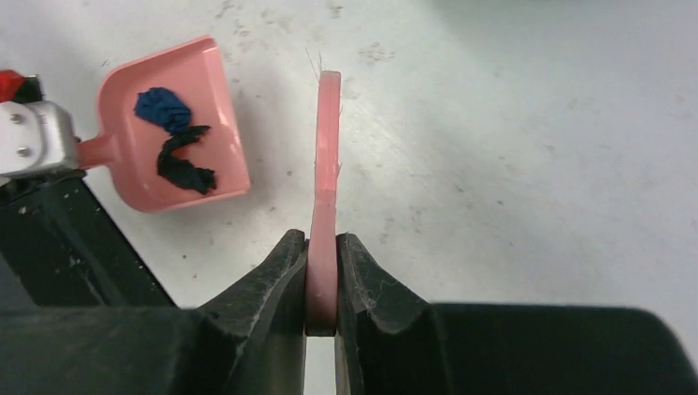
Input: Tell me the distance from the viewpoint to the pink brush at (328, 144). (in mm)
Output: about 171 millimetres
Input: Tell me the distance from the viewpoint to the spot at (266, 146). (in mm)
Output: about 447 millimetres
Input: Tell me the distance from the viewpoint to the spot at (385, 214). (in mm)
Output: about 430 millimetres
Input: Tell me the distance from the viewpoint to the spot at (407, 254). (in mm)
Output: about 426 millimetres
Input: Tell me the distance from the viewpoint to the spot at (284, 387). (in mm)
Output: about 71 millimetres
